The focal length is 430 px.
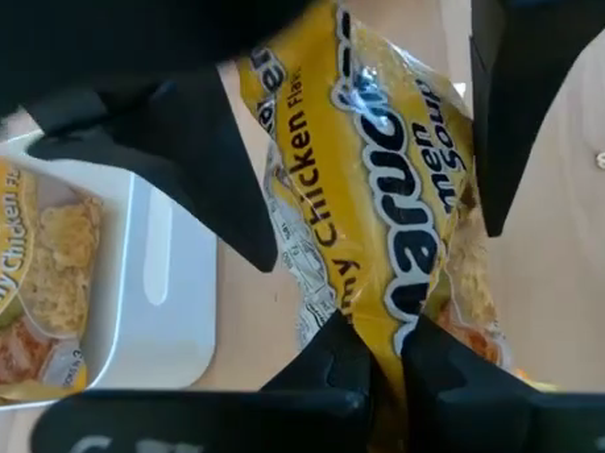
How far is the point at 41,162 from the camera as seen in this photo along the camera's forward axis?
25.1 centimetres

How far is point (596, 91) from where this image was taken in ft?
0.692

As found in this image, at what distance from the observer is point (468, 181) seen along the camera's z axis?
0.338 feet

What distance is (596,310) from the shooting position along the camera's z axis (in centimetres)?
17.8

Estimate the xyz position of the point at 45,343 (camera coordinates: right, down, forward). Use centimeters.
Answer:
(-13.8, 6.3, 23.6)

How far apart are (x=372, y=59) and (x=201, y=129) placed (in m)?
0.058

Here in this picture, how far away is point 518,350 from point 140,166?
171 millimetres

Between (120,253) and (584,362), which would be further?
(120,253)

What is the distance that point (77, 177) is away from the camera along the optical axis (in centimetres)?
26.1

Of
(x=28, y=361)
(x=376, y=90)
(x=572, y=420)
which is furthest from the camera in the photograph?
(x=28, y=361)

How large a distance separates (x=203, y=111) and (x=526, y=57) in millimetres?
90

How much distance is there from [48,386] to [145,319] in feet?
0.274

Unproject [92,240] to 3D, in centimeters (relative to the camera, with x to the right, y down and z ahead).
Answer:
(-12.8, 0.9, 26.9)

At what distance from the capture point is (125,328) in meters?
0.190

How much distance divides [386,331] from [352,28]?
2.61 inches

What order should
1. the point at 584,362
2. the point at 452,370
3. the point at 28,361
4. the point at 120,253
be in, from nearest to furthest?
the point at 452,370, the point at 584,362, the point at 28,361, the point at 120,253

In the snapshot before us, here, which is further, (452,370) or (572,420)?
(452,370)

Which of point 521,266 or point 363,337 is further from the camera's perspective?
point 521,266

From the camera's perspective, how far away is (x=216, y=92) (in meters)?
0.140

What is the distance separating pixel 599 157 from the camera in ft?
0.650

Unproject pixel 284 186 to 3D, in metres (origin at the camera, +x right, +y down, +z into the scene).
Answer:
(-0.004, -0.009, 0.094)

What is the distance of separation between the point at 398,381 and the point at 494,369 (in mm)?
17

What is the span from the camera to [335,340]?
0.243ft
